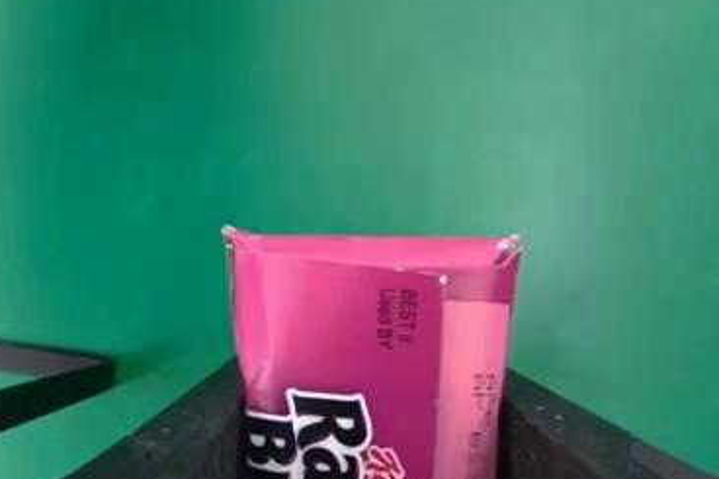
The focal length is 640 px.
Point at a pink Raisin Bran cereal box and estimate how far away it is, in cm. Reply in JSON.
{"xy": [370, 401], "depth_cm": 8.0}
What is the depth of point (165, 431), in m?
0.076
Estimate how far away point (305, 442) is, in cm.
8.2
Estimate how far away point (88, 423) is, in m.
0.222
